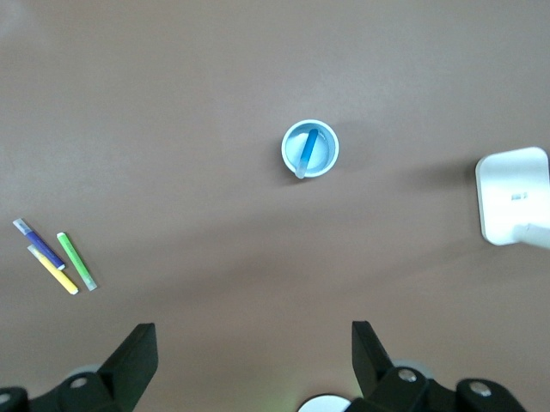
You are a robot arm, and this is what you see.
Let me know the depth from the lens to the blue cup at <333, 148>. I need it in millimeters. 540 millimeters
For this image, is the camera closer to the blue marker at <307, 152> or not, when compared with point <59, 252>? yes
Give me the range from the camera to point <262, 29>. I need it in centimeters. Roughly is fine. 59 centimeters
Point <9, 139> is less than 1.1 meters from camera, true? yes
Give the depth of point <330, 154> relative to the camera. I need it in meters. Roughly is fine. 0.56 meters
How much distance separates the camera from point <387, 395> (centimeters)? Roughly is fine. 9 centimeters
